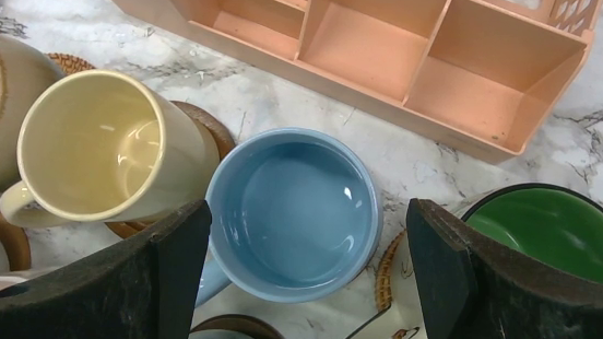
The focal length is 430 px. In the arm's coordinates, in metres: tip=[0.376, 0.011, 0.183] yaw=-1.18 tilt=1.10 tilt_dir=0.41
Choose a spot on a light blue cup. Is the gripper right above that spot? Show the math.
Light blue cup: pixel (293, 198)
Going straight down, the gripper lands at: (323, 229)
Error right in the image ≈ -0.020 m
Error up in the image ≈ 0.021 m
Image right, in the arm's axes = (cos(yaw), sin(yaw)) = (cos(-1.18), sin(-1.18)) = (0.381, -0.925)
Image up, in the arm's axes = (-sin(yaw), cos(yaw)) = (0.925, 0.381)
Move = error right × image right + error up × image up = -0.020 × (0.381, -0.925) + 0.021 × (0.925, 0.381) = (0.012, 0.027) m
Target = tip + move = (0.376, 0.011) + (0.012, 0.027) = (0.388, 0.038) m
Distance to move = √(0.012² + 0.027²) = 0.030 m
Lined up (within 0.02 m)? 0.030 ≥ 0.02, so no
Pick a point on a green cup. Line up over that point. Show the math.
Green cup: pixel (552, 223)
Going straight down, the gripper lands at: (323, 229)
Error right in the image ≈ 0.128 m
Error up in the image ≈ -0.003 m
Image right, in the arm's axes = (cos(yaw), sin(yaw)) = (cos(-1.18), sin(-1.18)) = (0.381, -0.925)
Image up, in the arm's axes = (-sin(yaw), cos(yaw)) = (0.925, 0.381)
Move = error right × image right + error up × image up = 0.128 × (0.381, -0.925) + (-0.003) × (0.925, 0.381) = (0.046, -0.120) m
Target = tip + move = (0.376, 0.011) + (0.046, -0.120) = (0.422, -0.109) m
Distance to move = √(0.046² + (-0.120)²) = 0.129 m
Lined up before the move (within 0.02 m)? 0.129 ≥ 0.02, so no
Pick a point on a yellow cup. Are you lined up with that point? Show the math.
Yellow cup: pixel (110, 152)
Going straight down, the gripper lands at: (323, 229)
Error right in the image ≈ -0.147 m
Error up in the image ≈ 0.053 m
Image right, in the arm's axes = (cos(yaw), sin(yaw)) = (cos(-1.18), sin(-1.18)) = (0.381, -0.925)
Image up, in the arm's axes = (-sin(yaw), cos(yaw)) = (0.925, 0.381)
Move = error right × image right + error up × image up = -0.147 × (0.381, -0.925) + 0.053 × (0.925, 0.381) = (-0.007, 0.156) m
Target = tip + move = (0.376, 0.011) + (-0.007, 0.156) = (0.369, 0.167) m
Distance to move = √((-0.007)² + 0.156²) = 0.156 m
Lined up (within 0.02 m)? 0.156 ≥ 0.02, so no
